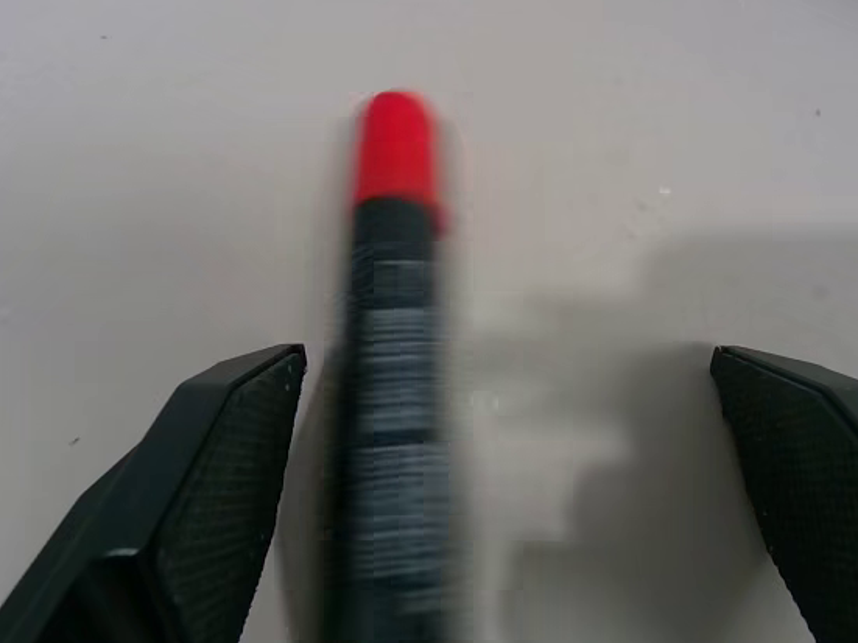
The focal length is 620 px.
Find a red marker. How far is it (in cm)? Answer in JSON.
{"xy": [393, 394], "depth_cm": 8.8}
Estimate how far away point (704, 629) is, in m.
0.086
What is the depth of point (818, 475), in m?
0.073
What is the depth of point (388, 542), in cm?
7.9
